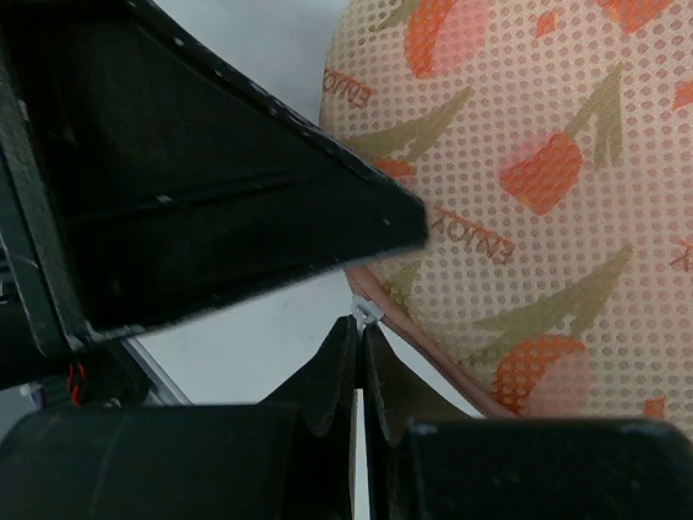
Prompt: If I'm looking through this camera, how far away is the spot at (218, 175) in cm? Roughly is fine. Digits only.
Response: 11

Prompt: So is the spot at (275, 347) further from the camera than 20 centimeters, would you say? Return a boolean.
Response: True

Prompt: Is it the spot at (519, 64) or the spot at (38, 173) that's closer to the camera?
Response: spot at (38, 173)

